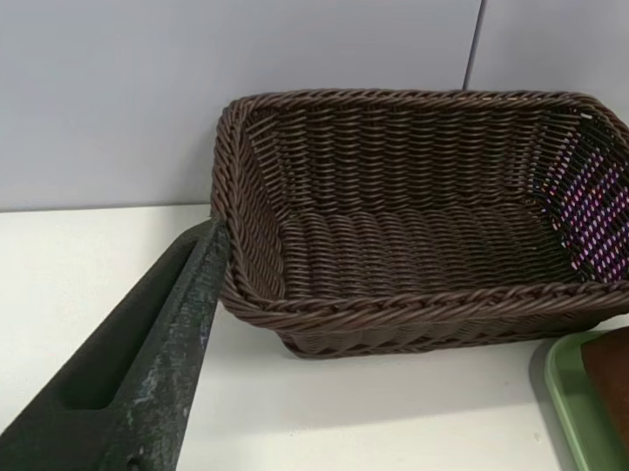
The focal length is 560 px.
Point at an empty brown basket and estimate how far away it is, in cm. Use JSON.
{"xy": [437, 303], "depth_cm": 30.8}
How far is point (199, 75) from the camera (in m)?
0.391
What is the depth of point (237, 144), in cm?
36.7
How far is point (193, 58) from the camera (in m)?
0.382
